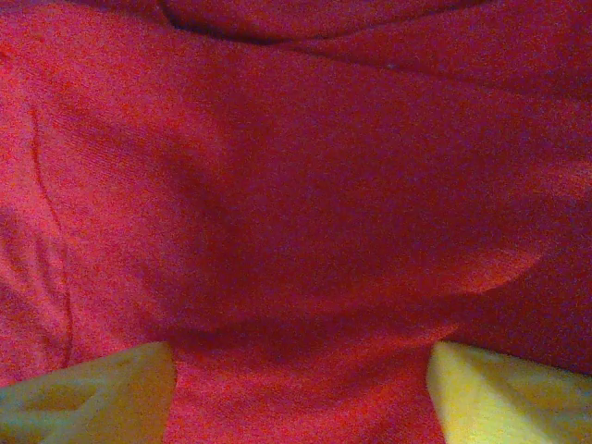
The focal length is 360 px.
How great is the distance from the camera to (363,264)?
0.09 m

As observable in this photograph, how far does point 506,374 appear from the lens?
0.235 ft

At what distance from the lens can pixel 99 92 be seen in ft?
0.33

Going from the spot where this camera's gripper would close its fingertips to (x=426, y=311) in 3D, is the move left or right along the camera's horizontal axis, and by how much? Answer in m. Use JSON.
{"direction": "right", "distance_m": 0.030}

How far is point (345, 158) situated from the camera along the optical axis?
3.49 inches

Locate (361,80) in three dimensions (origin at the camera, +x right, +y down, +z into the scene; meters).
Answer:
(0.015, -0.035, 0.086)

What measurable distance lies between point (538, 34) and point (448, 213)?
0.04 m

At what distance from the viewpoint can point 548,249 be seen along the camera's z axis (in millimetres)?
79

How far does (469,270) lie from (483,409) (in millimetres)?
29

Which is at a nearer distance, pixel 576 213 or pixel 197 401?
pixel 576 213

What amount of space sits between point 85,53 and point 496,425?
0.13 metres

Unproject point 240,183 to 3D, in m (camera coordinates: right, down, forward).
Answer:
(-0.015, -0.011, 0.094)

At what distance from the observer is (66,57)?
0.10m

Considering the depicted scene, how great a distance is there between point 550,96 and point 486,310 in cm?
4.9

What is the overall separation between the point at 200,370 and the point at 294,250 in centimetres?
4.2

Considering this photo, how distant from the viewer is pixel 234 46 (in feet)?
0.30

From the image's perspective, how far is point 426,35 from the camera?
0.266 ft

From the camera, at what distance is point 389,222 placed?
0.283 feet

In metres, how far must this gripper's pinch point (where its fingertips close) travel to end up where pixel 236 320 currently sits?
0.02

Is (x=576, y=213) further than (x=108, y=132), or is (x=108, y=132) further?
(x=108, y=132)

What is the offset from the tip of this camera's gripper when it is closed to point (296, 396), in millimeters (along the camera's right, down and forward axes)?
(-2, 10, 1)

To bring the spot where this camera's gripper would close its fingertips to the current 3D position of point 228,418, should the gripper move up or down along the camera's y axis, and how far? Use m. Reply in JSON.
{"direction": "down", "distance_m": 0.019}

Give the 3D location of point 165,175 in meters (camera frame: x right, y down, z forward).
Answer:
(-0.035, -0.013, 0.097)
